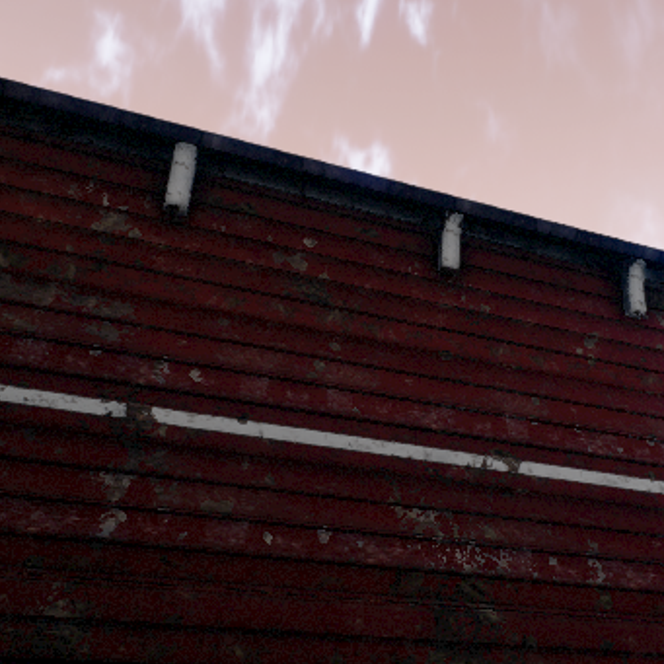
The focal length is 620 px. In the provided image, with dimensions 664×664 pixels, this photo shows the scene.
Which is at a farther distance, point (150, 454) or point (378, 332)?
point (378, 332)

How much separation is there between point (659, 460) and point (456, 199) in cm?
267

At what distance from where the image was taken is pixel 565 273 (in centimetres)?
544

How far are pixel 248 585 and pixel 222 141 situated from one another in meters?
3.15

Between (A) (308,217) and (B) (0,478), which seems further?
(A) (308,217)

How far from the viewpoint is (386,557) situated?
3.92m

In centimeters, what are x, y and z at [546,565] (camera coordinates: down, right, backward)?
(166, 152, -415)

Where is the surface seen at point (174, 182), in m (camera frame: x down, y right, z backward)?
(-1.05, -1.11, -4.74)

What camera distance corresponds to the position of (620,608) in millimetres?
4135

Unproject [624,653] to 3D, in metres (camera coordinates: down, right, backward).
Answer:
(2.24, 2.05, -3.98)

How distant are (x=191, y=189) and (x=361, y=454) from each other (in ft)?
7.59

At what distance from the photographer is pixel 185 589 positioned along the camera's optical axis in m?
3.57

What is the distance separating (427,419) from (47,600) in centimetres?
264

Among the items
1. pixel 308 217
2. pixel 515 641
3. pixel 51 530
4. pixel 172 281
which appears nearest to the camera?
pixel 51 530

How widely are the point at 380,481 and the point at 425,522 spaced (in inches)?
16.3

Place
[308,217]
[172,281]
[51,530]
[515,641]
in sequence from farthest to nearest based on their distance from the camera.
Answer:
[308,217] → [172,281] → [515,641] → [51,530]

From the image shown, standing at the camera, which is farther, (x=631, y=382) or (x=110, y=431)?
(x=631, y=382)

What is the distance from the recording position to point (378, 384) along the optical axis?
4.50 metres

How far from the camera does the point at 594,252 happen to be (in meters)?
5.51

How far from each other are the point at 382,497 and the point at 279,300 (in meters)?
1.61

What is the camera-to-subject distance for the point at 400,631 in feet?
12.2

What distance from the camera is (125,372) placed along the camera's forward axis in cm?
411

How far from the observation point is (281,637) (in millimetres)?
3573
